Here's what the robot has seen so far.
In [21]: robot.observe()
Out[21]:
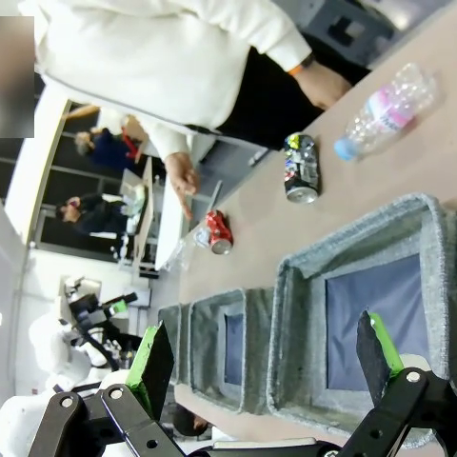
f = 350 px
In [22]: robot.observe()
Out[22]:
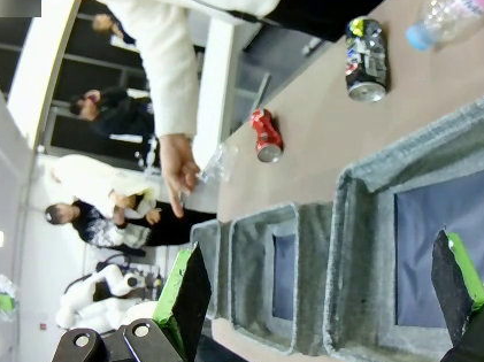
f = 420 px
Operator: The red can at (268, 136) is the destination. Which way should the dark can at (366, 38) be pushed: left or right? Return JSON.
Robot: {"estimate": "left"}
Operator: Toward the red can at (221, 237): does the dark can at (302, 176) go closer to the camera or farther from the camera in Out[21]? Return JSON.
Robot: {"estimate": "farther"}
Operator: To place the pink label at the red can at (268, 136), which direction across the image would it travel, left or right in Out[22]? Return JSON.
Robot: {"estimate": "left"}
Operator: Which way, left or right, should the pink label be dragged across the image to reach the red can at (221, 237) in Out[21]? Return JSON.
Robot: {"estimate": "left"}
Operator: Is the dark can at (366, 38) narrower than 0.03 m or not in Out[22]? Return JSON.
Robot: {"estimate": false}
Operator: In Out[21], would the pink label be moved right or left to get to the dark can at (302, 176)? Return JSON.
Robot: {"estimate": "left"}
